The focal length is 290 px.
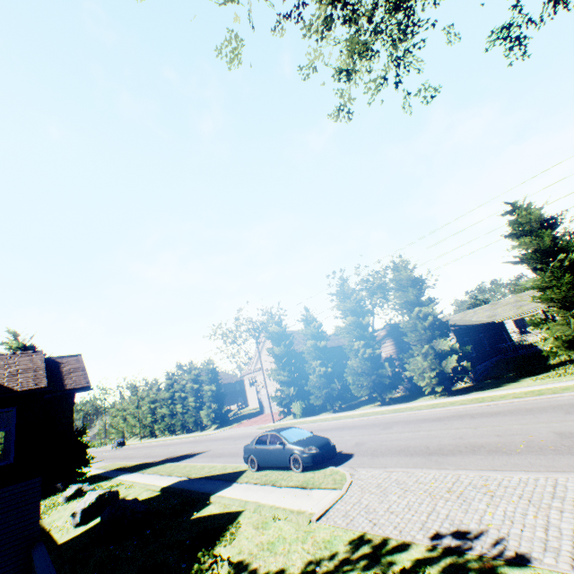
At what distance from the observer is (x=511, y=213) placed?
729 inches

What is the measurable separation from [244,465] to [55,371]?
35.1ft

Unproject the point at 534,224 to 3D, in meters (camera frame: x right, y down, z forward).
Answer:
(15.05, -3.80, 17.48)

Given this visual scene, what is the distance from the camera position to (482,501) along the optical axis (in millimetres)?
6332

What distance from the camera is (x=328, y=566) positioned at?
5.65 meters

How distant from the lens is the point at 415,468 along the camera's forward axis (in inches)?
361

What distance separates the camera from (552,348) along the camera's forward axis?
1631cm

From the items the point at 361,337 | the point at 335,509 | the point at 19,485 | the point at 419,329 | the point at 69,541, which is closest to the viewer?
the point at 335,509

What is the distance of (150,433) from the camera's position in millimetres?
60812

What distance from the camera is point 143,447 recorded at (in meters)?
46.7

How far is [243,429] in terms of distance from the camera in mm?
33625

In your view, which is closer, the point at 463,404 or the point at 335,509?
the point at 335,509

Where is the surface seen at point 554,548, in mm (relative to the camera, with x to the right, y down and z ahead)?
(4300, 4199, 4609)

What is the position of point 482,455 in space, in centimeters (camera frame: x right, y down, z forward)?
(605, 522, 891)

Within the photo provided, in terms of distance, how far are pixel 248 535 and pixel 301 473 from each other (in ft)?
13.8

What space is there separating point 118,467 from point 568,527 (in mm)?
34375

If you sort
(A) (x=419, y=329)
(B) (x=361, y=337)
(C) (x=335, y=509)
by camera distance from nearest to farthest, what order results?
1. (C) (x=335, y=509)
2. (A) (x=419, y=329)
3. (B) (x=361, y=337)

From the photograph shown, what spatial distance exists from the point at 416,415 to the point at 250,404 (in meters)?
42.1

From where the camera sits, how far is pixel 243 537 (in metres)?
7.71

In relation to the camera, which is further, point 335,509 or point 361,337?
point 361,337

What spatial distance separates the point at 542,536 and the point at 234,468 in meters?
13.7

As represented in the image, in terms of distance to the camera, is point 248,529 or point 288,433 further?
point 288,433

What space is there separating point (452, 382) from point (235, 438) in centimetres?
2015
